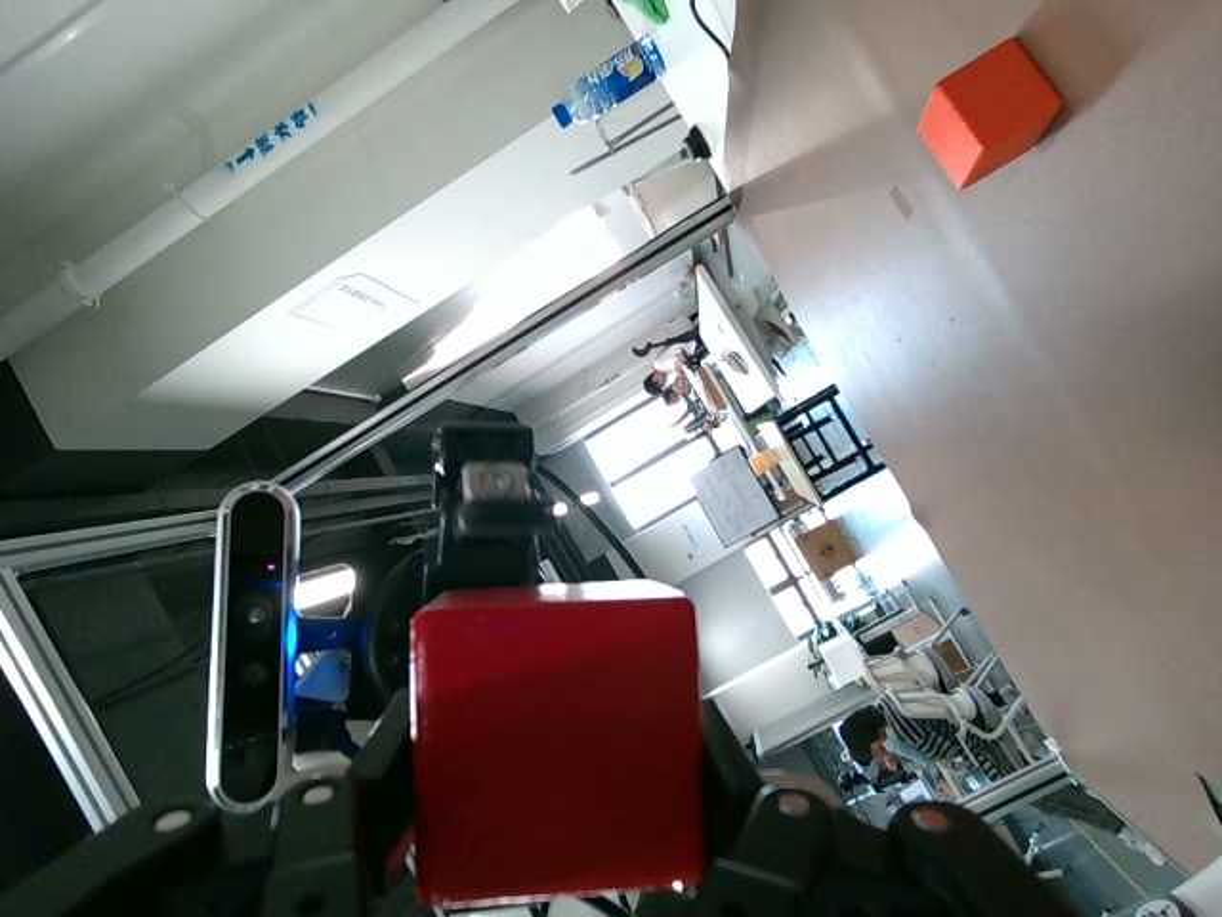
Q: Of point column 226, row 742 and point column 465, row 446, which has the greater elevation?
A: point column 226, row 742
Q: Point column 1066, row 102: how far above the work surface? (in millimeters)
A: about 0 mm
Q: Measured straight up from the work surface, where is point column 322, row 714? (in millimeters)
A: about 425 mm
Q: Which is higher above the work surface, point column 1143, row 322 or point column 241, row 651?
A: point column 241, row 651
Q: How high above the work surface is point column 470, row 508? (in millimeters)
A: about 336 mm
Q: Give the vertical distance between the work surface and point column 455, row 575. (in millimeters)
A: about 346 mm
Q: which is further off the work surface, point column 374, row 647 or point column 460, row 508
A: point column 374, row 647
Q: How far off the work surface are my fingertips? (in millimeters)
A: about 320 mm
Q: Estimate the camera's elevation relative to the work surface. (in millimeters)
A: about 263 mm
